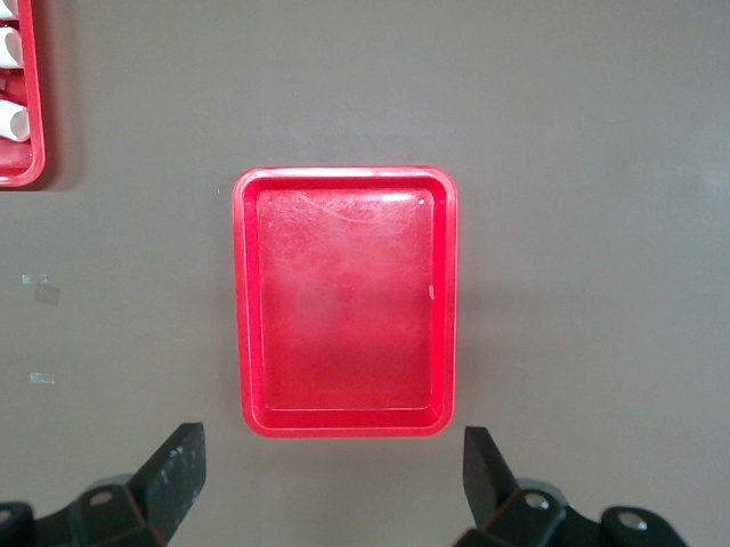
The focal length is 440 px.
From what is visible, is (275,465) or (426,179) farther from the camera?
(275,465)

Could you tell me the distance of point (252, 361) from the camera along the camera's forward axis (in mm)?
550

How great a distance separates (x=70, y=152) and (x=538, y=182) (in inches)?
22.75

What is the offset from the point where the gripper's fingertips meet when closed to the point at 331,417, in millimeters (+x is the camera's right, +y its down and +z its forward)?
(-36, 124, 406)

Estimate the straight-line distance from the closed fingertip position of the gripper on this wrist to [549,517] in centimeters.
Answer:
8.3

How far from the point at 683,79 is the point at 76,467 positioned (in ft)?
3.02

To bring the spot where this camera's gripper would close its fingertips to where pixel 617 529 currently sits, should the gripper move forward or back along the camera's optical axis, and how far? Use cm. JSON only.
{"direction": "back", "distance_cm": 7.0}

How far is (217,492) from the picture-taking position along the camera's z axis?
594 millimetres

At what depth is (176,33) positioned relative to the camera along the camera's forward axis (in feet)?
1.70

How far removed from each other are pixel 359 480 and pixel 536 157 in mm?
476

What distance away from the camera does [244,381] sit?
0.55 m

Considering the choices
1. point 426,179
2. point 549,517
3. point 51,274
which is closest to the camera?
point 549,517

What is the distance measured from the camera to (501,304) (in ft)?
1.84

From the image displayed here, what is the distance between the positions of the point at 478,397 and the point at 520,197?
262mm

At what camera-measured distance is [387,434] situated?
0.56 metres

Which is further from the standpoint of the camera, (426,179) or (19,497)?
(19,497)

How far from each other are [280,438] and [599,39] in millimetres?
623

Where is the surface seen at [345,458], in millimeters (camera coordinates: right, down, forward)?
(-31, 245, 588)

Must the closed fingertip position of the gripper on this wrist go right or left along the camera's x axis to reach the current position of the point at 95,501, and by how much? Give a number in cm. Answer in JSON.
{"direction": "left", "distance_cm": 5.4}

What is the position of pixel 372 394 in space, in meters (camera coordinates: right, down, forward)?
(0.006, 0.156, 0.576)

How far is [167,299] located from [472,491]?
516 mm

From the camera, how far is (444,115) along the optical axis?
532 millimetres

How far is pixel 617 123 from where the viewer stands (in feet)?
1.75

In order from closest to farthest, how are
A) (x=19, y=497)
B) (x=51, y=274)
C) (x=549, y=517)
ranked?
(x=549, y=517) < (x=51, y=274) < (x=19, y=497)

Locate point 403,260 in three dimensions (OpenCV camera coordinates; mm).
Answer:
(44, -19, 554)

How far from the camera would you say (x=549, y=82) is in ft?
1.73

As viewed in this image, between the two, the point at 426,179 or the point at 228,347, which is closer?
the point at 426,179
